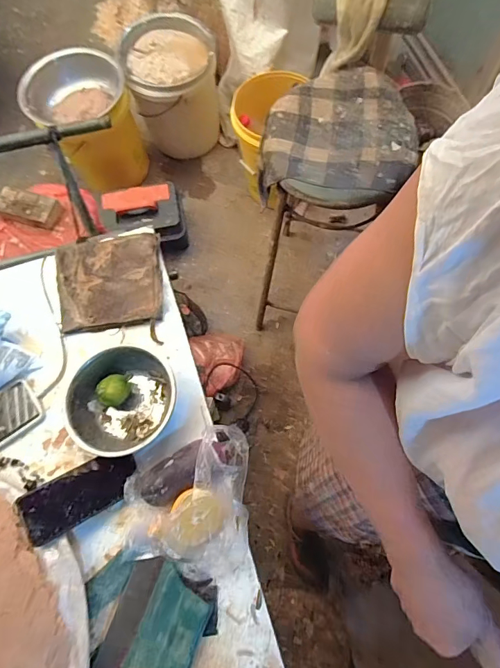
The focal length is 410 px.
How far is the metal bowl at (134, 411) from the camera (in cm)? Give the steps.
Edges: (65, 400), (176, 400)
Real size ≈ 17.4 cm
Apparent size = 176 − 65 = 111 px
Depth = focal length × real size ÷ apparent size = 410 × 17.4 ÷ 111 = 64.3 cm
